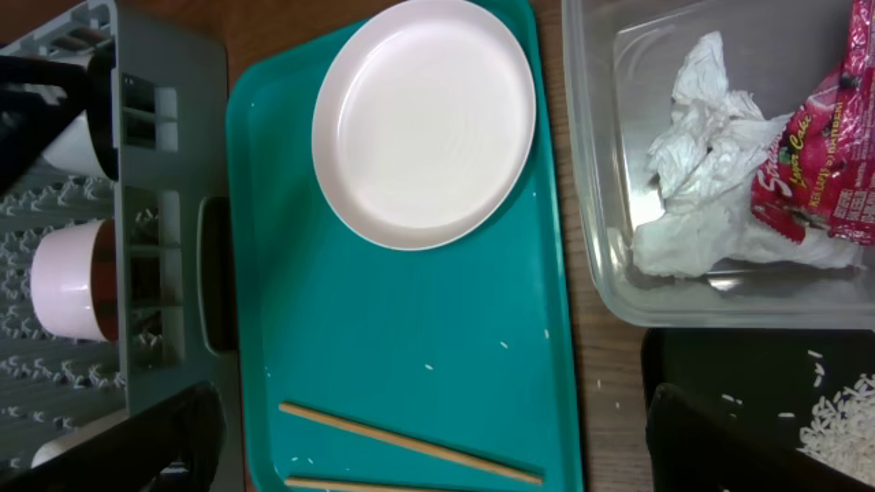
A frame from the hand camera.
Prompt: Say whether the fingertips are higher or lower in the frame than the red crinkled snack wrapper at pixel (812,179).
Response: lower

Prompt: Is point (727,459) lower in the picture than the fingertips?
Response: yes

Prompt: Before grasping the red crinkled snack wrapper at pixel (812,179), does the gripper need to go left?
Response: no

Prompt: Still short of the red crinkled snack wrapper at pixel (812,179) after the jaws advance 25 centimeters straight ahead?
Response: no

